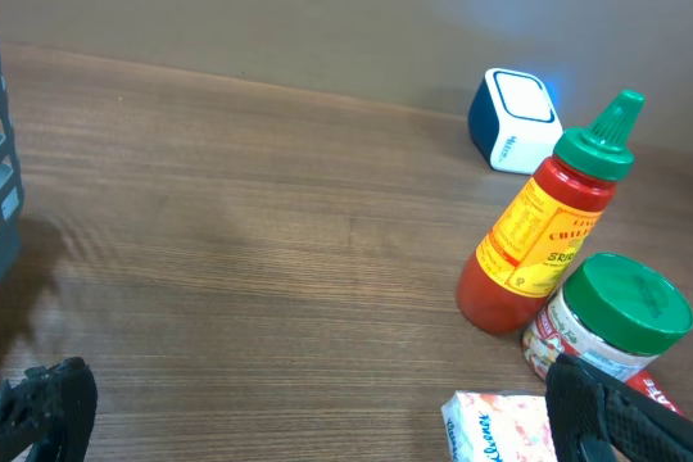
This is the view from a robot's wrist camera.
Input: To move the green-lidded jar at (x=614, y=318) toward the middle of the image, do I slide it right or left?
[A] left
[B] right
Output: A
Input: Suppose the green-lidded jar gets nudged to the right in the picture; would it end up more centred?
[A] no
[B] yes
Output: A
